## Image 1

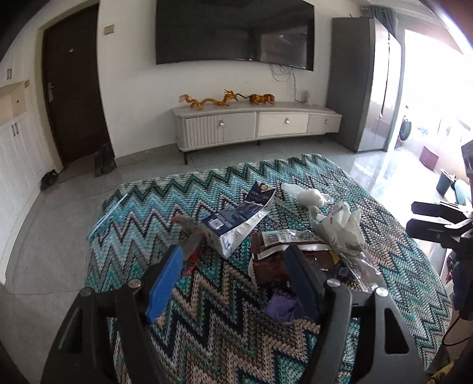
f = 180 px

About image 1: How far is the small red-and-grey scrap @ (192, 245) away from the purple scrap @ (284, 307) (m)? About 0.14 m.
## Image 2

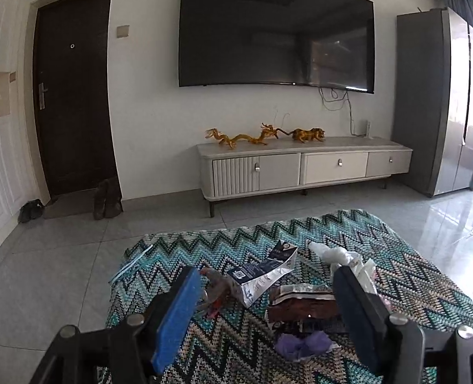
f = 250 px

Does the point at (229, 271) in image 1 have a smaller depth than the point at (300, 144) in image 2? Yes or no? Yes.
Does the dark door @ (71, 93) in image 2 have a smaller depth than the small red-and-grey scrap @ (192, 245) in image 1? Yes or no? No.
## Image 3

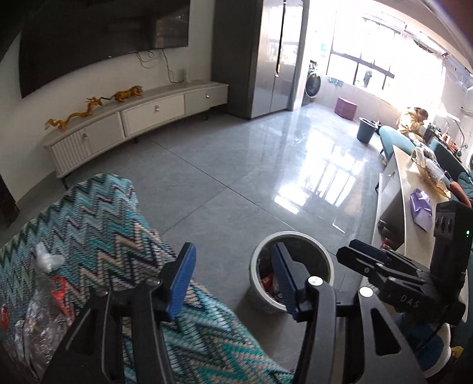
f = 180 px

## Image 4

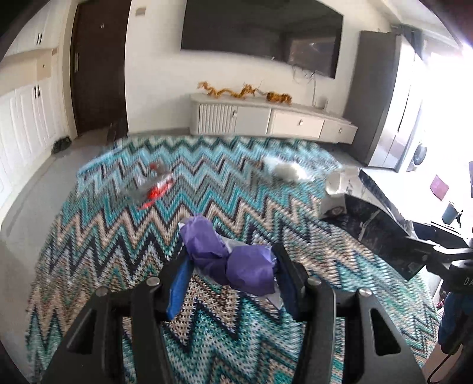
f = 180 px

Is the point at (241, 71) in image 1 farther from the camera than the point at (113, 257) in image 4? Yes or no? Yes.
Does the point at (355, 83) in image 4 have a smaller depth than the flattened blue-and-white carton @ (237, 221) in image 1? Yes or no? No.
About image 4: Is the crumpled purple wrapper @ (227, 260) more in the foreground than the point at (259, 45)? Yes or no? Yes.
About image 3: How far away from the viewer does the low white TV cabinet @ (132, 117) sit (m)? About 1.15 m.
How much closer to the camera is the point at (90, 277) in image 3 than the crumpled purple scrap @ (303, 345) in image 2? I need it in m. 0.06 m.
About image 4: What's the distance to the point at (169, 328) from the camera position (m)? About 0.12 m.
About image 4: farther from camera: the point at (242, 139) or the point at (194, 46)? The point at (194, 46).
